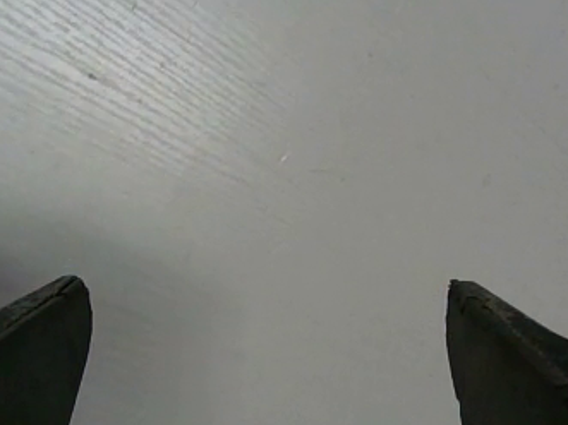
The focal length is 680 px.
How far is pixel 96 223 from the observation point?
0.803 ft

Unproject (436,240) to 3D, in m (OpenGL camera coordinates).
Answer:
(0.073, -0.014, -0.320)

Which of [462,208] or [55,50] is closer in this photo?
[55,50]

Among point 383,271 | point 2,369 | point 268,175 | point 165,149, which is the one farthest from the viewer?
point 383,271

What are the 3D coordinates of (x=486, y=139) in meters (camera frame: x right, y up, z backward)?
(0.098, 0.035, -0.325)

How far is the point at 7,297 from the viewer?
0.234 m

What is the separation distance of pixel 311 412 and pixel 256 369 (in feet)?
0.123

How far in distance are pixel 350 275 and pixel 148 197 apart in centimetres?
9.9

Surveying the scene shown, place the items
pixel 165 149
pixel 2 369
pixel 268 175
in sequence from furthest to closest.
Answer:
pixel 268 175 → pixel 165 149 → pixel 2 369

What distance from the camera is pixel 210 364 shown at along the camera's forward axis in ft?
0.901

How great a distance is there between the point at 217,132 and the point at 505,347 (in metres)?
0.174

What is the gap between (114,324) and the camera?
25.3 centimetres

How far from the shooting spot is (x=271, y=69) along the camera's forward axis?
267 millimetres

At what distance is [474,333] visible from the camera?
0.124 meters

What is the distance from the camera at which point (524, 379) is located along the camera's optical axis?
0.097 m

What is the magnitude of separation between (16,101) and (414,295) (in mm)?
194

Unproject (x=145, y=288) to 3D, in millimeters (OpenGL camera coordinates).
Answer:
(-53, -29, -257)

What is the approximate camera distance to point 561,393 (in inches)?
3.31

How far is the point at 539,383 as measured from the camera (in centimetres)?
9.1

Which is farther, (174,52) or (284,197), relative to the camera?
(284,197)

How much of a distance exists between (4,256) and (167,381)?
0.080 meters

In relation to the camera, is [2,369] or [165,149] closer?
[2,369]

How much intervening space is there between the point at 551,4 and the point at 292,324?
7.98 inches
